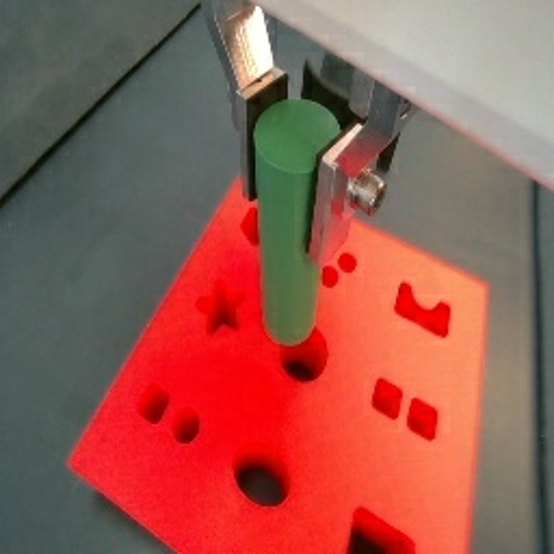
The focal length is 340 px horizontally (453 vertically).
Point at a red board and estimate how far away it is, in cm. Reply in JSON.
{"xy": [368, 427], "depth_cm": 22.1}
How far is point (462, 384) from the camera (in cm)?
23.8
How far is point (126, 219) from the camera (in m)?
0.356
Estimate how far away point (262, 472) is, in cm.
24.0
